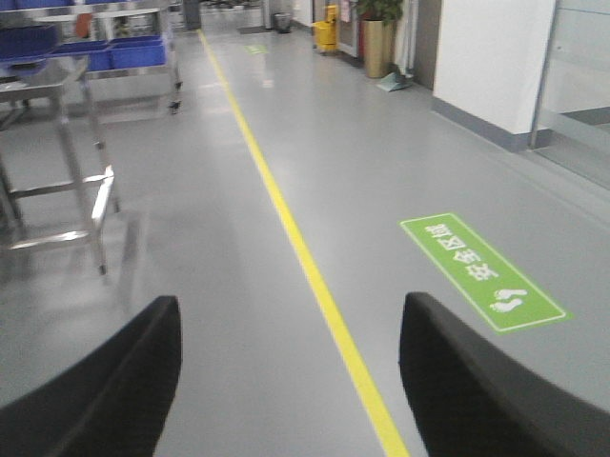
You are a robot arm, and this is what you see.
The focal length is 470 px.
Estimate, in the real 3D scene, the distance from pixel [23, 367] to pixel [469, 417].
1.75 meters
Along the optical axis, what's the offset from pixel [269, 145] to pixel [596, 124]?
-0.79 meters
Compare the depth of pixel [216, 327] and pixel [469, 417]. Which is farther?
pixel [216, 327]
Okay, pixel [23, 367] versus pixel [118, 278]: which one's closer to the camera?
pixel [23, 367]
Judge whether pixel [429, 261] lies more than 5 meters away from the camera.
no
